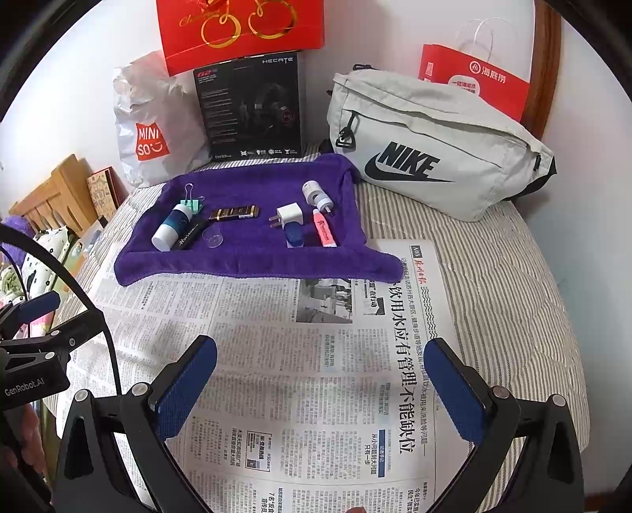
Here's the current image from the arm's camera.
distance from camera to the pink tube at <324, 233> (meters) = 0.313
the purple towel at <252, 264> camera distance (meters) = 0.273
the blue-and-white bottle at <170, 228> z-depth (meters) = 0.305
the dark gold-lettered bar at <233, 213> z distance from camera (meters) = 0.347
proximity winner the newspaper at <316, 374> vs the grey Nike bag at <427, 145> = newspaper
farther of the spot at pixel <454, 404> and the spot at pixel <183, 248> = spot at pixel <183, 248>
